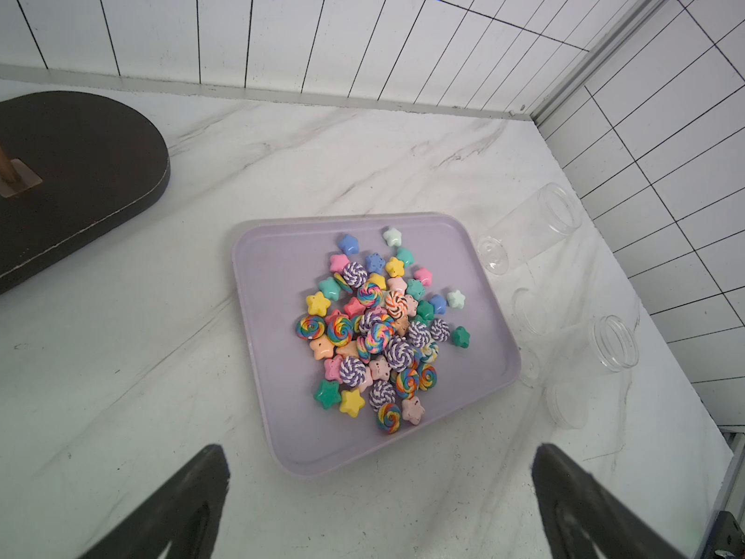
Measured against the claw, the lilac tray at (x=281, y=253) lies left.
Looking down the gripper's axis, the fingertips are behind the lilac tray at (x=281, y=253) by 229 millimeters.
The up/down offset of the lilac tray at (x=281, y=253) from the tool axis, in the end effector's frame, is 31 millimeters down.
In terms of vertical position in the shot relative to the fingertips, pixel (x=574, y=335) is further up.
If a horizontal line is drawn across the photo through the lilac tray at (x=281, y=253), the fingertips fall below it.
